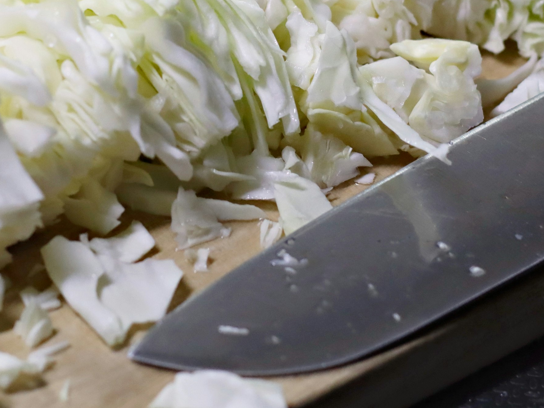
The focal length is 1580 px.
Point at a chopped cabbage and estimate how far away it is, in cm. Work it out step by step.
Position in the image: (112, 280)
Edges: (44, 259), (170, 299)
Size in the image = sqrt((170 - 44)^2 + (299 - 259)^2) = 132 px
Real size: about 2.8 cm
Distance = focal length * real size / size in the image = 1580 * 2.8 / 132 = 33.5 cm
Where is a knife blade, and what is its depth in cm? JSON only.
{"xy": [473, 217], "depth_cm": 35.0}
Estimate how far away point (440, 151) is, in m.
0.362
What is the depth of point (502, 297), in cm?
34.2
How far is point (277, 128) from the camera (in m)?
0.364
